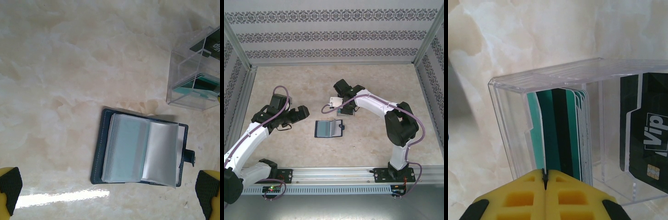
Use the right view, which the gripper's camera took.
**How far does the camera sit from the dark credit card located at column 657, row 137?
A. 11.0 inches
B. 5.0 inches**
B.

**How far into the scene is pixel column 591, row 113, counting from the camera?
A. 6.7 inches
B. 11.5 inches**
A.

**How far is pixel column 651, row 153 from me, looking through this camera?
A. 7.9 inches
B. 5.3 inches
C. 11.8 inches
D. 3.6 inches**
B.

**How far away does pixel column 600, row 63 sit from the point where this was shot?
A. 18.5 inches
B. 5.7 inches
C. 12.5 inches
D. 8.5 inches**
B.

